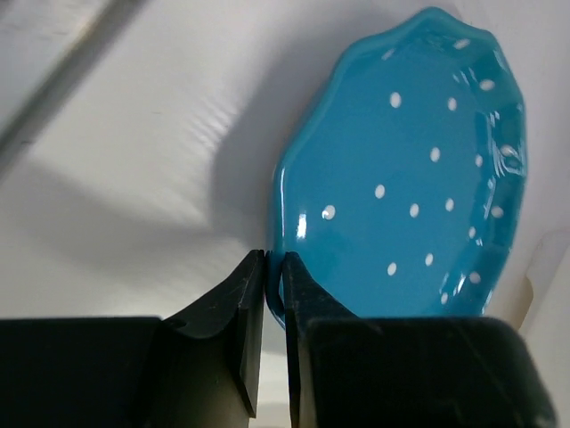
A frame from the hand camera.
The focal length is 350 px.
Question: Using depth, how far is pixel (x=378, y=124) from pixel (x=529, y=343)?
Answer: roughly 235mm

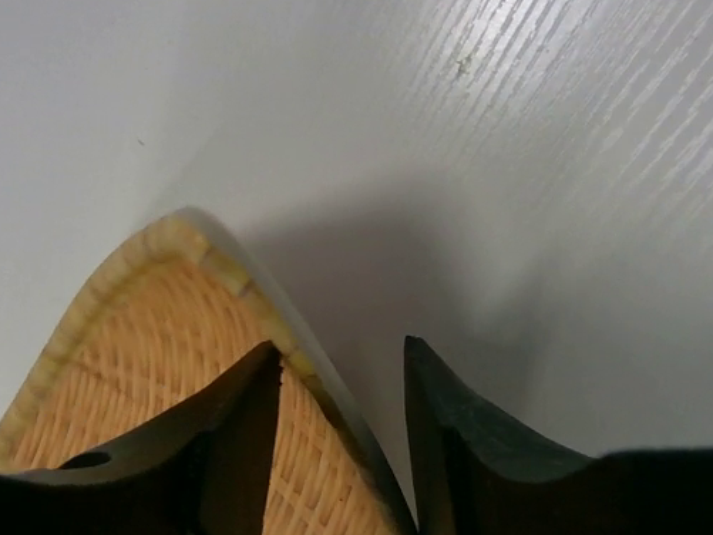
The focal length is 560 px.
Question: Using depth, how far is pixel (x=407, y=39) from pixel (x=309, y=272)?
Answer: roughly 73mm

